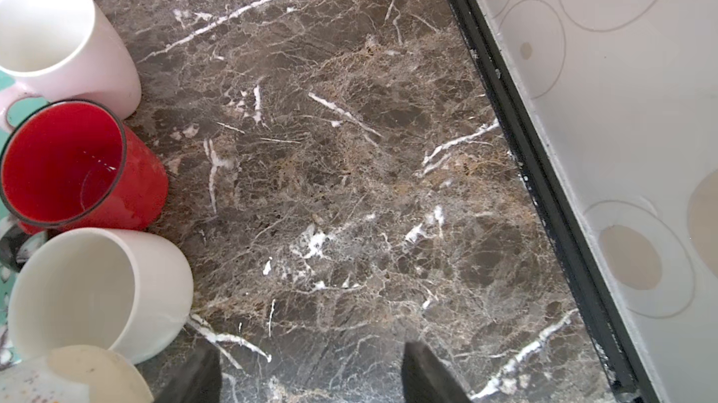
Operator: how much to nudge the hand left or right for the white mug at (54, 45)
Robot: Left 8.6 inches
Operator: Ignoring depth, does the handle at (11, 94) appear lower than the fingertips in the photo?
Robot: No
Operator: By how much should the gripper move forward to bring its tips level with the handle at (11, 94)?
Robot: About 7.0 inches
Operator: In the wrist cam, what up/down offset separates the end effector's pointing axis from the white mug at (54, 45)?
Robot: Up 2.0 inches
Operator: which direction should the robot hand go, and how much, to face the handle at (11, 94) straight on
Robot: Left 8.7 inches, up 1.0 inches
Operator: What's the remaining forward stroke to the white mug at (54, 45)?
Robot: About 9.2 inches
